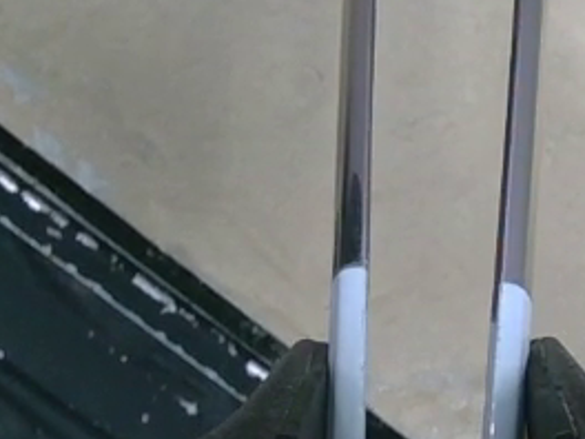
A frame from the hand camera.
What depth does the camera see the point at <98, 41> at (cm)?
26.4
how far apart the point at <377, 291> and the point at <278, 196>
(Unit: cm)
3.8
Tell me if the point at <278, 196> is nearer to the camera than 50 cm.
yes
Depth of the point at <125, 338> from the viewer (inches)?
10.5
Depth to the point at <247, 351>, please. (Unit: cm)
26.8
